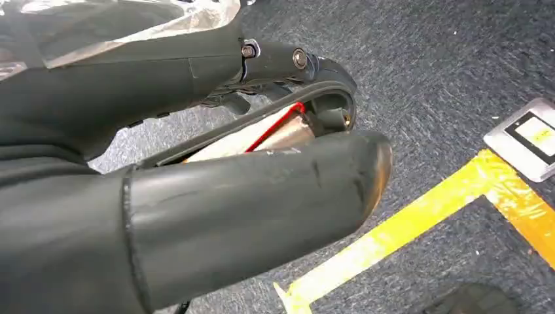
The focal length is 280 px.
Q: Please verify whether the lens is less than 20 inches from the spot at pixel (325,13).
A: No
Q: Work out how far the spot at pixel (441,242) is from the camera's viewpoint.
A: Around 20.5 inches
Q: Estimate the camera's range to the floor at (458,65).
A: Around 23.2 inches
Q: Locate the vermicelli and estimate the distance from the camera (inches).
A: The camera can't see the vermicelli from here.
